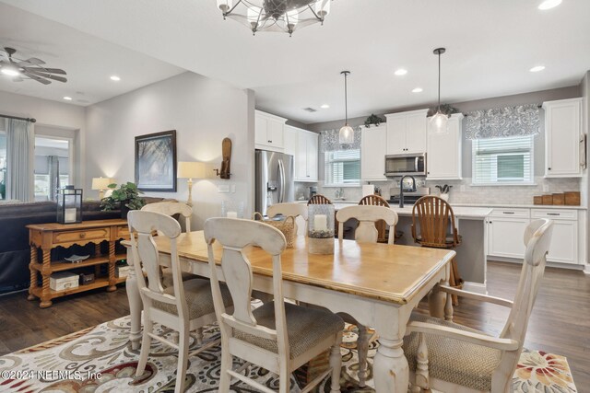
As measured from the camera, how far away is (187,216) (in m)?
2.57

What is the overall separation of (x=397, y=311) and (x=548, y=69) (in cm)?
448

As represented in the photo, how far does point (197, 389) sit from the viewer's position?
1.68 meters

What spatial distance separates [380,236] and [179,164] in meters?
2.82

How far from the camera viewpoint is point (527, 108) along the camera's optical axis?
4.76 meters

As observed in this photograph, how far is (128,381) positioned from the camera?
1.74 metres

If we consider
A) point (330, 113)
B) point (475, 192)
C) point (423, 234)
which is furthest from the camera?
point (330, 113)

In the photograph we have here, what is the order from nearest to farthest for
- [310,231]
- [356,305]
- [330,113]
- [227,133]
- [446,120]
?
1. [356,305]
2. [310,231]
3. [446,120]
4. [227,133]
5. [330,113]

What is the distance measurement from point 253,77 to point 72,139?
5454 mm

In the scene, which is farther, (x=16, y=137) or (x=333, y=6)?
(x=16, y=137)

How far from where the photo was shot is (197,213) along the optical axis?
4719mm

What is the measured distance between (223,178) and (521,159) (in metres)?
4.76

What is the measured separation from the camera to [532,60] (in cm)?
353

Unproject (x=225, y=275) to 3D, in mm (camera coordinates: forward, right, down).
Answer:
(1262, -289, 329)

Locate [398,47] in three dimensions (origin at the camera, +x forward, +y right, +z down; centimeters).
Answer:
(317, 108, -156)

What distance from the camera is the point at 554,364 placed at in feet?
6.27

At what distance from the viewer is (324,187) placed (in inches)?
278

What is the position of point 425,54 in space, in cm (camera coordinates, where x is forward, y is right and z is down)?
(335, 144, -156)

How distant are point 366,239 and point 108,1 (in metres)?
2.66

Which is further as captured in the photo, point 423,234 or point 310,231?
point 423,234

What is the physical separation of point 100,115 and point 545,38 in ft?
24.7

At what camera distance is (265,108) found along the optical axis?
5.76 m

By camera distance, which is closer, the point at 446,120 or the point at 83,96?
the point at 446,120
